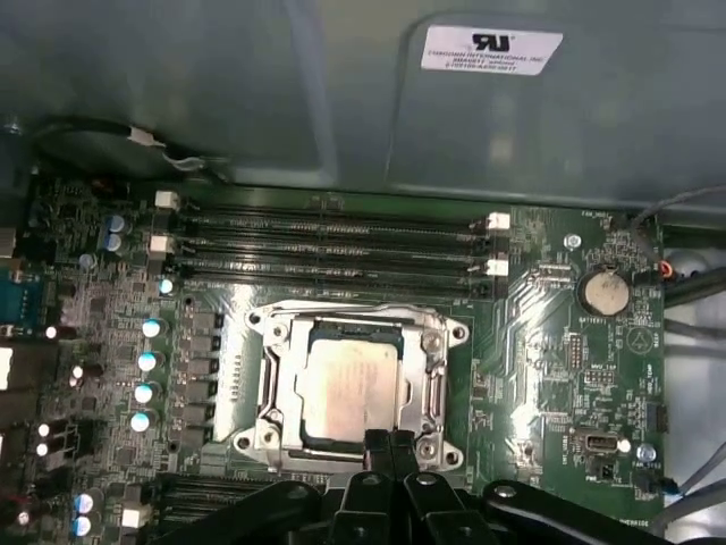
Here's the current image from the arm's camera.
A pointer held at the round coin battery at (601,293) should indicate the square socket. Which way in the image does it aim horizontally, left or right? left
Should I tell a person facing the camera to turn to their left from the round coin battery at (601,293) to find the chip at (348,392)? no
